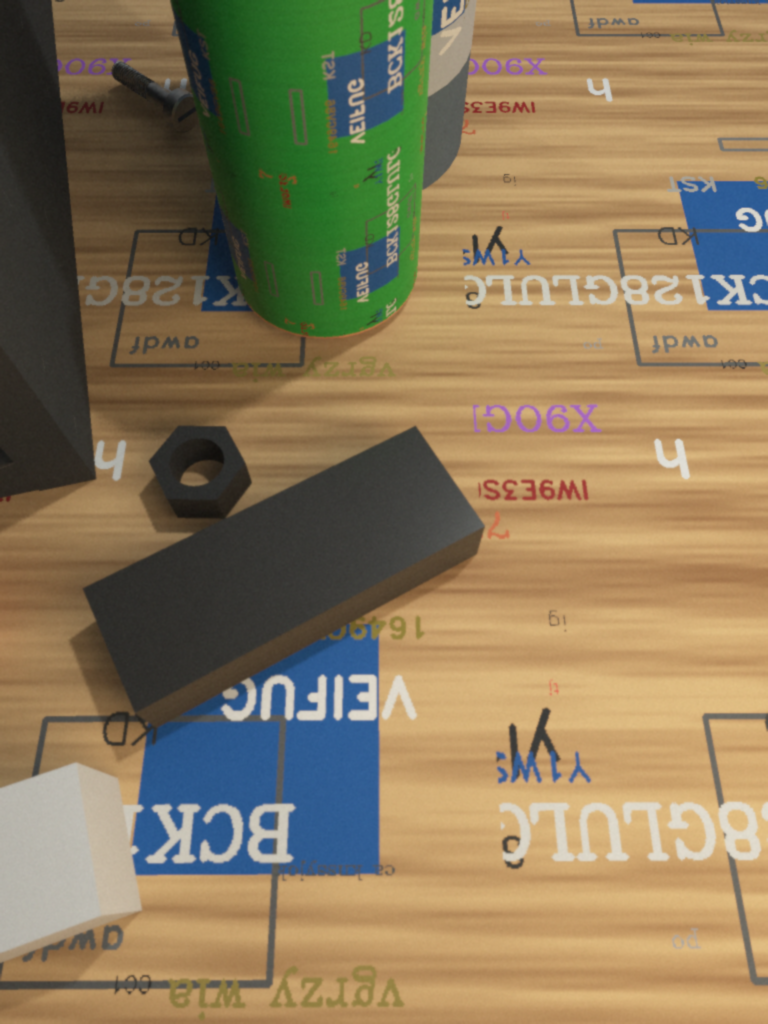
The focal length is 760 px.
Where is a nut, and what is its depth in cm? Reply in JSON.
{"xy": [192, 452], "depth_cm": 24.0}
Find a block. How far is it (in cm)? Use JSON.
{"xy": [281, 575], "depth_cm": 20.6}
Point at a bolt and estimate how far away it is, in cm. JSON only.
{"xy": [153, 93], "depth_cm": 30.9}
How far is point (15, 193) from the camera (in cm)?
22.3
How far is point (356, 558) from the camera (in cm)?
20.9
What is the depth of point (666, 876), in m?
0.193
